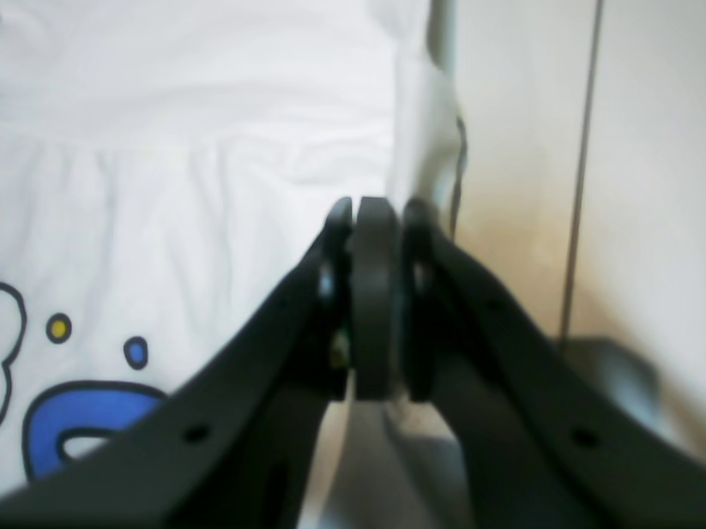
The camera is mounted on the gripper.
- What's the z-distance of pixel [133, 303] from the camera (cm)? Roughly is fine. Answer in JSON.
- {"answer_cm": 17}
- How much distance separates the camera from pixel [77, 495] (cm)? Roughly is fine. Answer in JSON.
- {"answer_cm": 5}
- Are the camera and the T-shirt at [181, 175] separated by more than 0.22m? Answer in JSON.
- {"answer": false}
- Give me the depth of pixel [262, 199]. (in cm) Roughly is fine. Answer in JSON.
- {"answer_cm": 15}
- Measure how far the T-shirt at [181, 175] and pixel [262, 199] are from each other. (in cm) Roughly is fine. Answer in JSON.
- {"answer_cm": 4}
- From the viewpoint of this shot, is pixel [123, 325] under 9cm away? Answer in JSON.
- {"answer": false}
